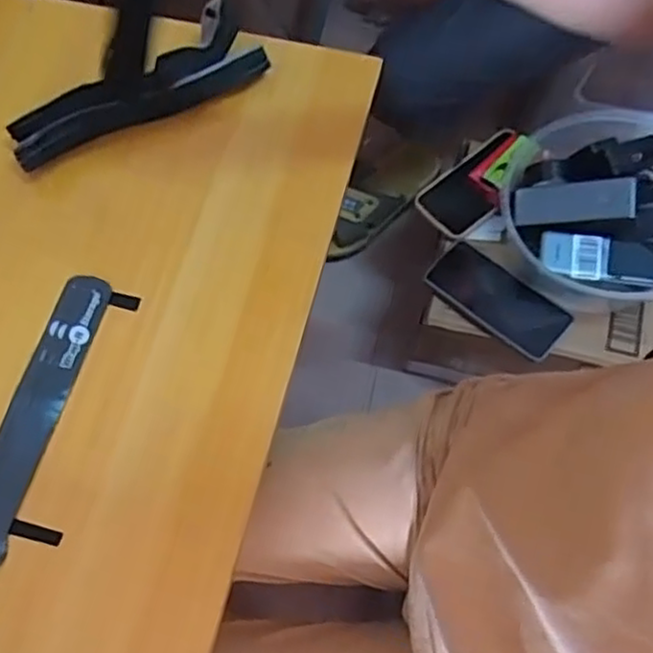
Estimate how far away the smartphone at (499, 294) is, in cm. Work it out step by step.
Edges: (436, 261), (555, 342)
Actual size across the view ~ 16.9 cm
Size in pixels = sqrt((555 - 436)**2 + (342 - 261)**2) = 144 px
Focal length ~ 680 px
Depth = focal length * actual size / size in pixels = 680 * 16.9 / 144 = 79.8 cm
